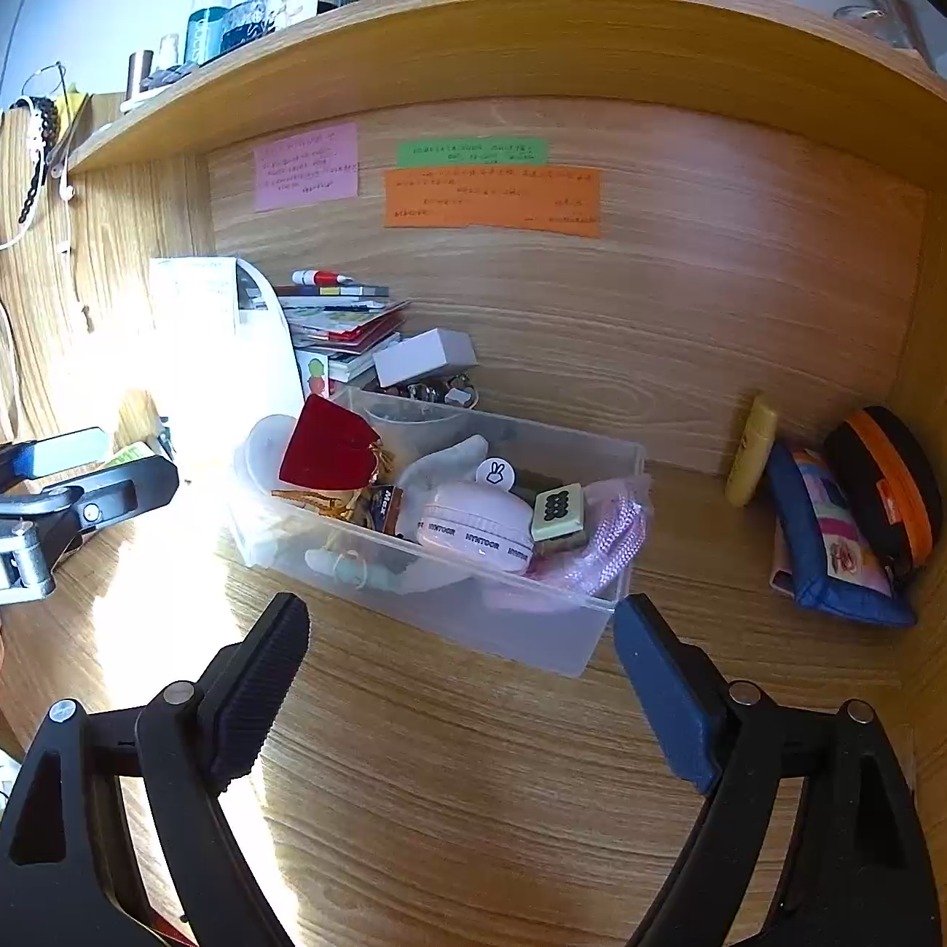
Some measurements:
Suppose the yellow tube gets flicked horizontally so it crosses the whole picture before leaving. Does it go right or left?
left
If the centre marker had to be moved to sit on the yellow tube, should the marker go right or left?
right
Which of the red pouch near (328, 444) or the blue pouch near (823, 539) would a right-to-left scan of the image pass over first?
the blue pouch
